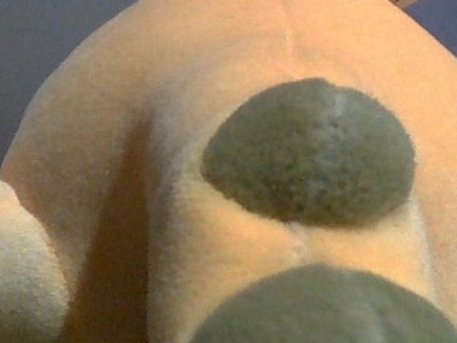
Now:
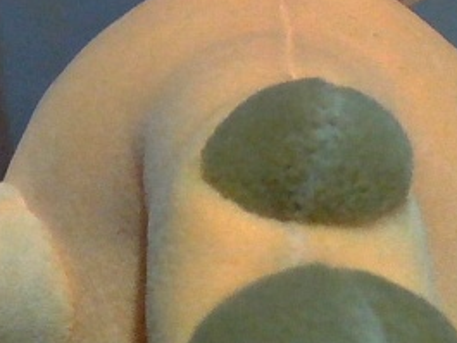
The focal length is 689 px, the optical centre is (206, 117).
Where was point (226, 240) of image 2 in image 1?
moved
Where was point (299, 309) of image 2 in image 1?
on the gripper
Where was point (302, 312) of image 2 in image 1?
on the gripper
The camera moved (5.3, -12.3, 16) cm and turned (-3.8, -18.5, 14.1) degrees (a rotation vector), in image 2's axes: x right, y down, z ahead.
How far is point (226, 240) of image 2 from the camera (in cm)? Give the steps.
Same point in image 1: it moved, so can't triangulate
Depth: about 7.0 cm
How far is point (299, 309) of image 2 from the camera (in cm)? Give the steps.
Same point in image 1: it moves with the camera, so can't triangulate
Depth: about 5.8 cm
